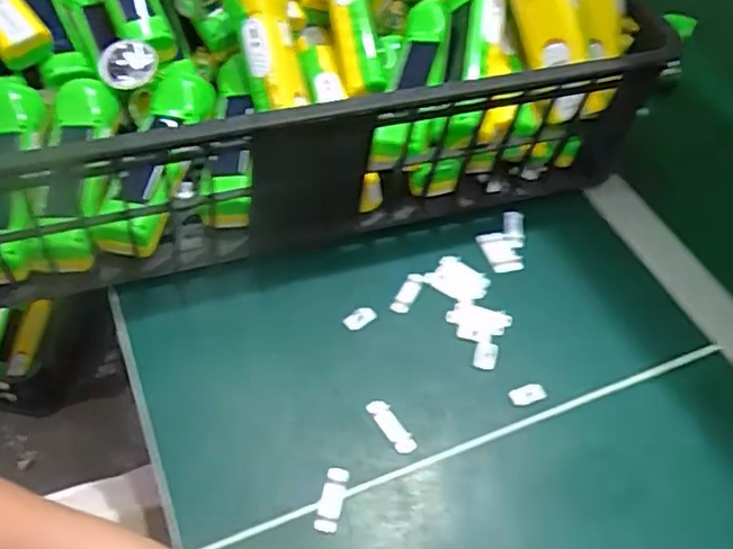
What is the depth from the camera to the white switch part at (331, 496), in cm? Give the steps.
Opposite edges: (341, 468), (321, 532)
True size across the line of sight ≈ 4.0 cm
Size in pixels = √((341 − 321)² + (532 − 468)²) = 67 px
Focal length ≈ 670 px
Depth = focal length × true size ÷ size in pixels = 670 × 4.0 ÷ 67 = 40.0 cm
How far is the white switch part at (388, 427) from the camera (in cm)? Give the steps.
Opposite edges: (372, 401), (411, 453)
True size across the line of sight ≈ 4.1 cm
Size in pixels = √((411 − 372)² + (453 − 401)²) = 65 px
Depth = focal length × true size ÷ size in pixels = 670 × 4.1 ÷ 65 = 42.3 cm
